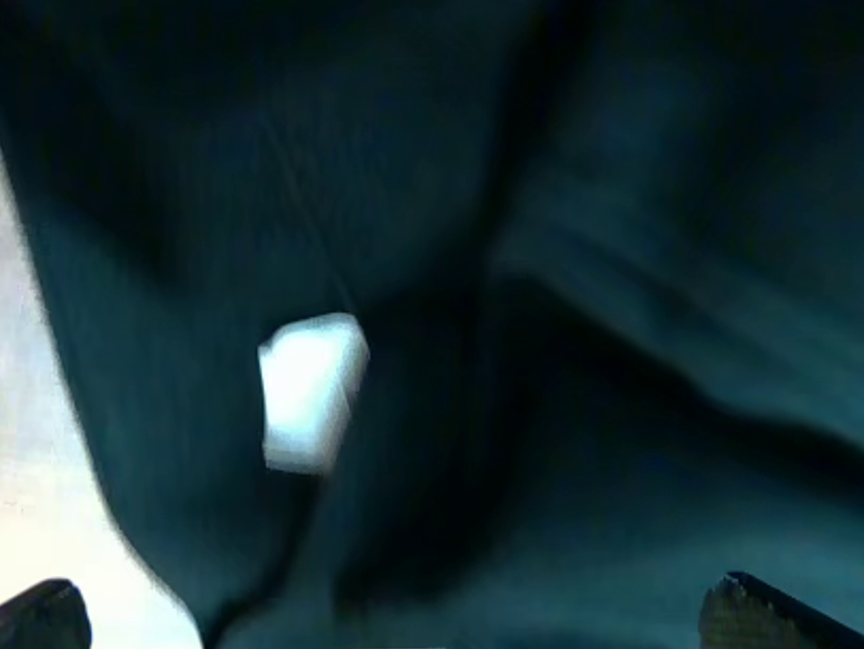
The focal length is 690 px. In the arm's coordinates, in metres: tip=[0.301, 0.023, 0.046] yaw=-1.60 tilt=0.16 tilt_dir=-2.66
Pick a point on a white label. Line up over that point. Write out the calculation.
White label: pixel (313, 390)
Spot straight below the gripper: (373, 408)
Gap right in the picture ~ -0.011 m
Gap up in the picture ~ -0.004 m
Picture right, in the arm's axes = (cos(yaw), sin(yaw)) = (cos(-1.60), sin(-1.60)) = (-0.029, -1.000)
Picture up, in the arm's axes = (-sin(yaw), cos(yaw)) = (1.000, -0.029)
Move = gap right * picture right + gap up * picture up = -0.011 * (-0.029, -1.000) + (-0.004) * (1.000, -0.029) = (-0.004, 0.011) m
New position = tip + move = (0.301, 0.023) + (-0.004, 0.011) = (0.297, 0.034) m
Length of the move = sqrt((-0.004)**2 + 0.011**2) = 0.012 m
Already lined up (within 0.02 m)? 0.012 < 0.02, so yes
